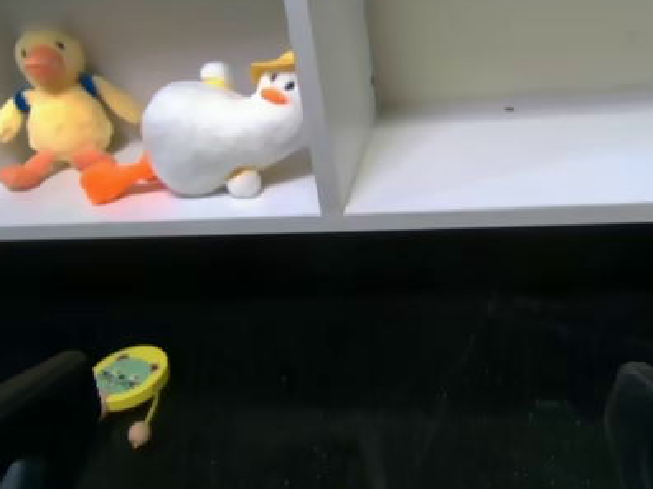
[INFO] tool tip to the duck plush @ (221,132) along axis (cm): 25.3
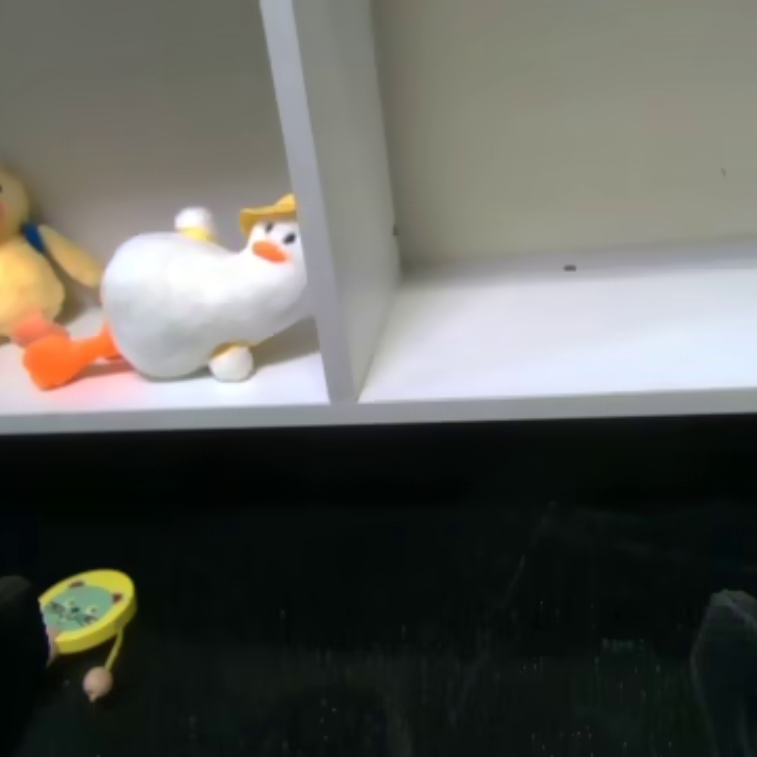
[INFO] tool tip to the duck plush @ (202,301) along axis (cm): 25.2
